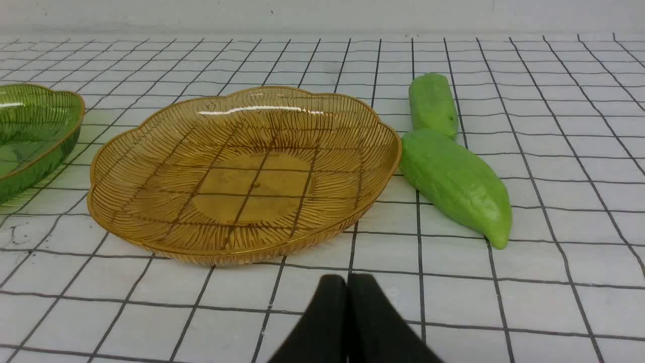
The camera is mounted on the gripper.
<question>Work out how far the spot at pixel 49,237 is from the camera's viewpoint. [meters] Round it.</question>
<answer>0.36</answer>
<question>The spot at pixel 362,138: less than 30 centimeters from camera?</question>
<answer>no</answer>
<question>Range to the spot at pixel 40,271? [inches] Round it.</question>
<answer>13</answer>
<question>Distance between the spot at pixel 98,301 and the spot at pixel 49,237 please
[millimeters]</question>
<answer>96</answer>
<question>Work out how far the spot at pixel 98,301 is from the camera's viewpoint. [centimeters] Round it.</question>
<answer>31</answer>
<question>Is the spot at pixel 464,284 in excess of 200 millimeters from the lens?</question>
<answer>yes</answer>
